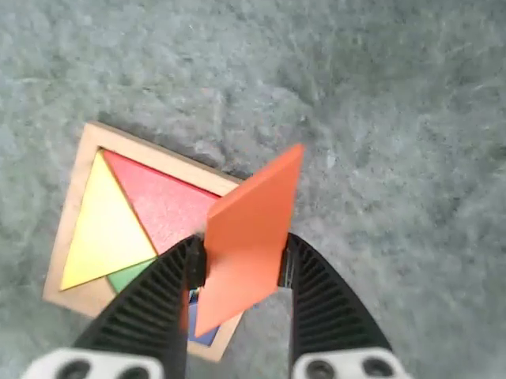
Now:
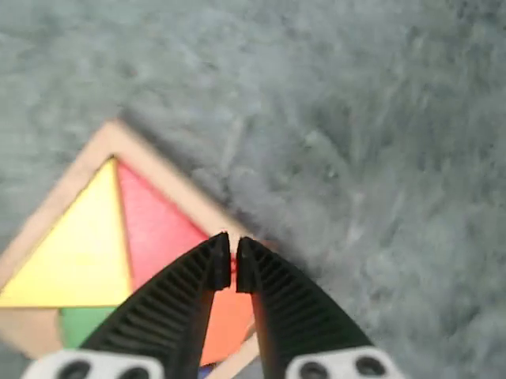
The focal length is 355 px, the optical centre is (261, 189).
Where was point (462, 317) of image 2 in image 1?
[445, 209]
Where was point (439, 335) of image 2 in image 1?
[431, 230]
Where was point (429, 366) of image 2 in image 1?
[430, 259]
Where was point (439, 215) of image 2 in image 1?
[399, 128]
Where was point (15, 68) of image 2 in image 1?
[47, 100]
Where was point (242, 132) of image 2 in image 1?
[224, 103]
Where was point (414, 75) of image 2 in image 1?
[345, 20]
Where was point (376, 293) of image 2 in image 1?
[367, 205]
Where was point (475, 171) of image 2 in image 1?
[418, 84]
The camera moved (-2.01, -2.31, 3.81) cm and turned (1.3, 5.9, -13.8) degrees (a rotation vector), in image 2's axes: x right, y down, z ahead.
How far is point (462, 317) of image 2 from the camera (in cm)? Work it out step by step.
Match in image 1: (445, 209)
Lens distortion: small
Corrected for the turn = (445, 209) rotated by (-1.3, -5.9, 13.8) degrees = (391, 253)
Parallax in x = 391 - 462 = -71 px
Pixels from centre = 391 - 261 = 130 px
Depth = (focal length · move right - pixels from centre · move ahead) / parallax = (355 · (-2.01) - 130 · 3.81) / (-71) = (-713.55 - 495.3) / (-71) = -1208.85 / (-71) = 17.0 cm
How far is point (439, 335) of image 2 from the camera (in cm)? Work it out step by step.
Match in image 1: (431, 230)
Lens distortion: small
Corrected for the turn = (431, 230) rotated by (-1.3, -5.9, 13.8) degrees = (374, 270)
Parallax in x = 374 - 439 = -65 px
Pixels from centre = 374 - 261 = 113 px
Depth = (focal length · move right - pixels from centre · move ahead) / parallax = (355 · (-2.01) - 113 · 3.81) / (-65) = (-713.55 - 430.53) / (-65) = -1144.08 / (-65) = 17.6 cm
